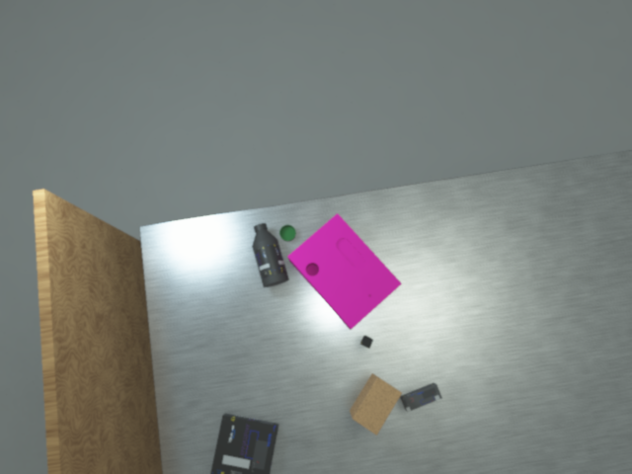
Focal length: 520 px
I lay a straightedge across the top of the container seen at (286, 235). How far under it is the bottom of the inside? 0.013 m
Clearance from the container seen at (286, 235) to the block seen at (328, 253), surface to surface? 0.032 m
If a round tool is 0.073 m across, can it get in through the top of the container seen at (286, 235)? Nope
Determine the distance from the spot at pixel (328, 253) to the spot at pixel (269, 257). 0.130 m
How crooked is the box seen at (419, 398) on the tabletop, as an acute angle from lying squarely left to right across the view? 21°
